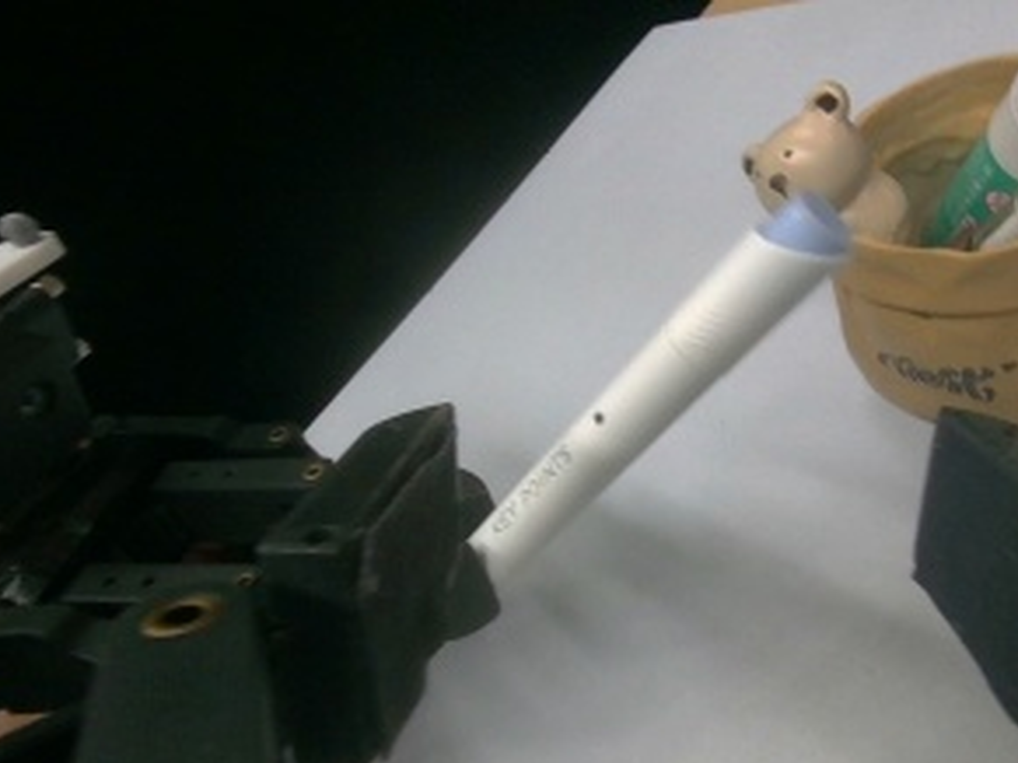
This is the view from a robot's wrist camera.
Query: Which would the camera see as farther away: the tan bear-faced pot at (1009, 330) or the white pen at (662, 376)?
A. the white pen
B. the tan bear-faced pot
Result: B.
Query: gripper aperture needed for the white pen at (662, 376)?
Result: 1.1cm
